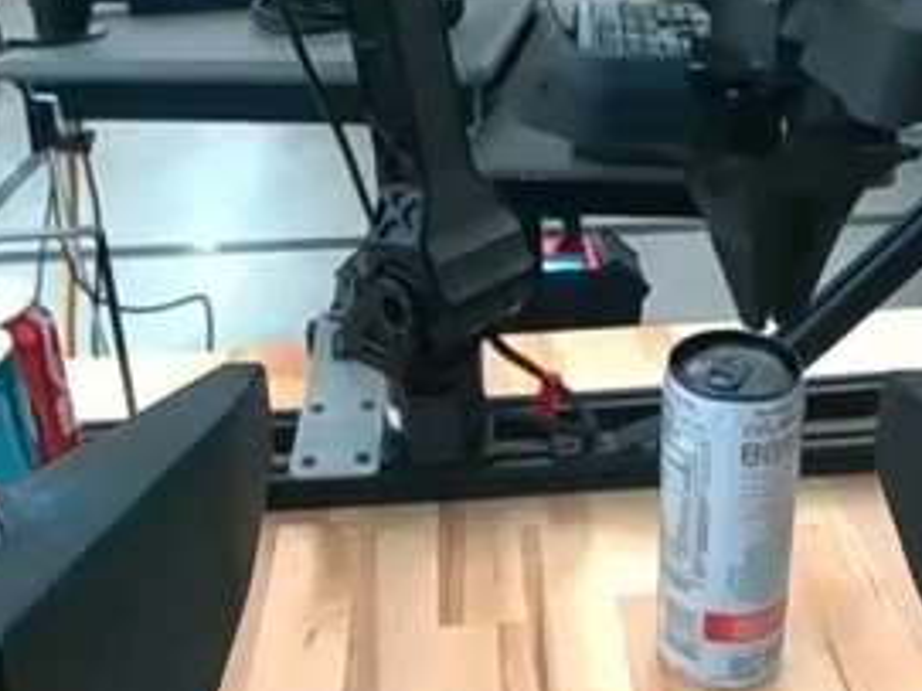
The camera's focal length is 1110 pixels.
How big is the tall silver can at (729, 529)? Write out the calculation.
Physical size ~ 16.0 cm
Edge pixels: (726, 689), (734, 332)
Size in pixels = sqrt((734 - 726)**2 + (689 - 332)**2) = 357 px
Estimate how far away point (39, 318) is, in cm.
50.3
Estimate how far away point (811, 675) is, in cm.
49.4
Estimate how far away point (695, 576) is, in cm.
46.7
